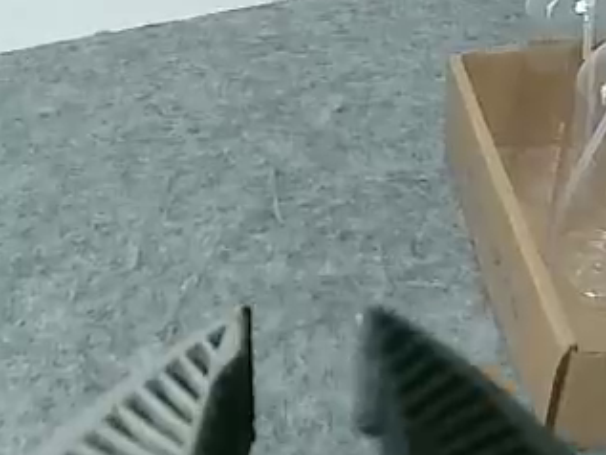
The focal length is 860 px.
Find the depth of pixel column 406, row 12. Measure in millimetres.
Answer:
approx. 519 millimetres
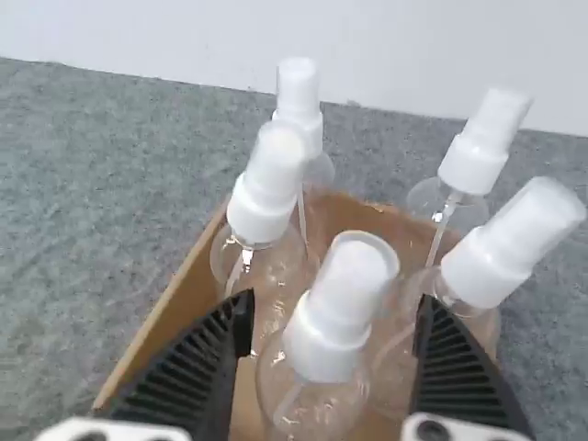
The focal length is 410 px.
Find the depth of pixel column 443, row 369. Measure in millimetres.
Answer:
approx. 92 millimetres
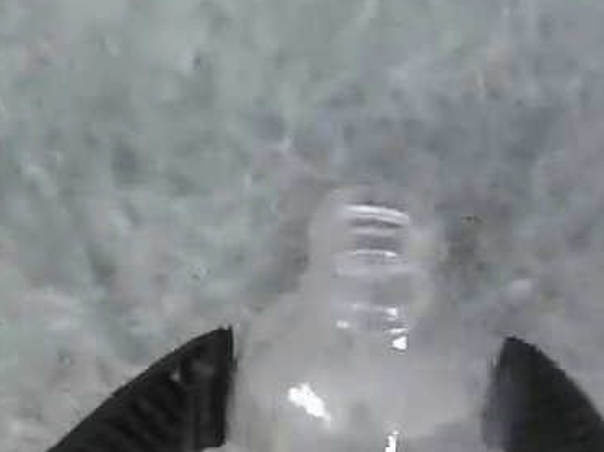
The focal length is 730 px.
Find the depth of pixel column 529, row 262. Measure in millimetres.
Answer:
approx. 125 millimetres
